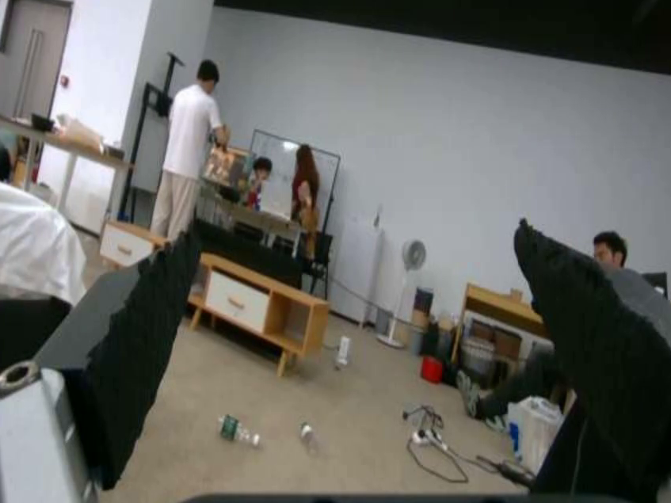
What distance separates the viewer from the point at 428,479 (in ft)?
5.830

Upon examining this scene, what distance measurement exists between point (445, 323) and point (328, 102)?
3007mm

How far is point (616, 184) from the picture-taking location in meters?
4.598

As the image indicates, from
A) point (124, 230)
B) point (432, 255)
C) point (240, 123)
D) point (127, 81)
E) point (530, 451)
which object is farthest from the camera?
point (240, 123)

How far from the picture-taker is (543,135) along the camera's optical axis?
487.8 centimetres

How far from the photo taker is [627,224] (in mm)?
4516

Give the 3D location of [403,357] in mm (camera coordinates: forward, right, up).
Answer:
(4213, 734, -861)

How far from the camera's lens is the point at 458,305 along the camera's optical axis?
5.006 m

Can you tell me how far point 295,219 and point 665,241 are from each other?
13.680 feet

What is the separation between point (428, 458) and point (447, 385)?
1724 millimetres

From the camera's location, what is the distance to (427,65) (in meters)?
5.384

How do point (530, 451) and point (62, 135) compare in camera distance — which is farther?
point (62, 135)

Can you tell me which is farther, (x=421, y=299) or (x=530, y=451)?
(x=421, y=299)

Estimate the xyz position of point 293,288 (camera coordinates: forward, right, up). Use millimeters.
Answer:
(2671, -292, -192)

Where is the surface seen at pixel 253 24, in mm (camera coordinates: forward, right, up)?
(6295, -1365, 2821)

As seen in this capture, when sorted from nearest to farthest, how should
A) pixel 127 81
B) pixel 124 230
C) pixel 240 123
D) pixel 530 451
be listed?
pixel 530 451
pixel 124 230
pixel 127 81
pixel 240 123

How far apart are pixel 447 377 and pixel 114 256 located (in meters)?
2.934

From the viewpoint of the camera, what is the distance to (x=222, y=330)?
9.278 ft

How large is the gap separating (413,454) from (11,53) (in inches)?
350.52

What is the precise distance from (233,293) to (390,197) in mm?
3304

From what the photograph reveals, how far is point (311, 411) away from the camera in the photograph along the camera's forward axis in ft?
6.734

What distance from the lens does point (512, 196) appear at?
4914 millimetres
